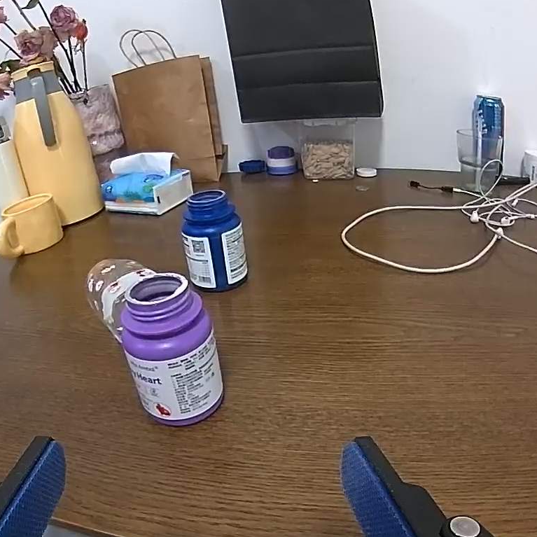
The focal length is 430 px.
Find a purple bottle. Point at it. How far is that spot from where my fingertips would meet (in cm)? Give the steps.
Where the fingertips would meet: pixel (207, 442), depth: about 12.9 cm
Purple bottle: pixel (169, 334), depth: about 26.5 cm
Ahead = object depth - fingertip depth = 26.5 - 12.9 = 13.6 cm
Right of the fingertips: about -2.3 cm
Down from the fingertips: about -3.0 cm
Distance = sqrt(ahead^2 + right^2 + down^2) = sqrt(13.6^2 + (-2.3)^2 + (-3.0)^2) = 14.1 cm
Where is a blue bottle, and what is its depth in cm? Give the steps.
Pixel: (215, 264)
Edge pixels: (184, 244), (242, 237)
Apparent size = sqrt((242 - 184)^2 + (244 - 237)^2) = 58 px
Physical size: about 6.0 cm
Depth = focal length * physical size / apparent size = 430 * 6.0 / 58 = 44.5 cm
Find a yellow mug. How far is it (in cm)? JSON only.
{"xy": [33, 227], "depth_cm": 64.4}
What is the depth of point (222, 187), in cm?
79.0
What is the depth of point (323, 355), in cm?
34.6
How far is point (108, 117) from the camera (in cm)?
81.0
